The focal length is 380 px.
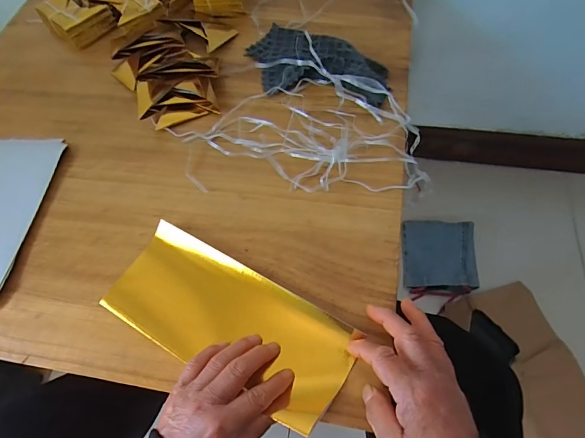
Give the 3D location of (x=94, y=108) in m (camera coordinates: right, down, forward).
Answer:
(-0.279, -0.156, 0.531)

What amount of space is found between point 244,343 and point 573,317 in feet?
2.551

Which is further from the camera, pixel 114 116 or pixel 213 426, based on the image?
pixel 114 116

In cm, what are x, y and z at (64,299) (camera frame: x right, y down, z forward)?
(-24.1, 8.5, 39.9)

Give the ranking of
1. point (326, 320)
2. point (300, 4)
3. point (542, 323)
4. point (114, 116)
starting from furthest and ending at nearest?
point (542, 323)
point (300, 4)
point (114, 116)
point (326, 320)

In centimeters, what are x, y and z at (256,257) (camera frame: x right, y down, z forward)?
(-3.8, 4.1, 40.3)

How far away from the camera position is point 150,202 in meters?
0.448

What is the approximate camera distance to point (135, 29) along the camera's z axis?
0.568 metres

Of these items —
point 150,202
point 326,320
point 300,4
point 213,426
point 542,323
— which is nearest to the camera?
point 213,426

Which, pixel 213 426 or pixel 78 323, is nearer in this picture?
pixel 213 426

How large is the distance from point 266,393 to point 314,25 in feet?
1.675

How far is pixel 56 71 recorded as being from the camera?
56.5cm

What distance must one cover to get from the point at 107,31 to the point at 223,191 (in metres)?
0.366

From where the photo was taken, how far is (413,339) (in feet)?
1.024

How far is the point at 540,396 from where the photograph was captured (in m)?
0.725

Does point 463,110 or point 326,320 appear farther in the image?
point 463,110

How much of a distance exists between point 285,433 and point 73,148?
62.0 cm

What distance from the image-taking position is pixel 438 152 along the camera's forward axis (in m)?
0.970

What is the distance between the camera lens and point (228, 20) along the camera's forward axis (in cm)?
58.6

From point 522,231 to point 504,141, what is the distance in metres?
0.215

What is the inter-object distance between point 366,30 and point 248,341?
0.477 metres

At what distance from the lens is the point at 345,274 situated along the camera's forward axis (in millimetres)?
384

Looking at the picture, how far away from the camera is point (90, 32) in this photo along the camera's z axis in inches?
22.90
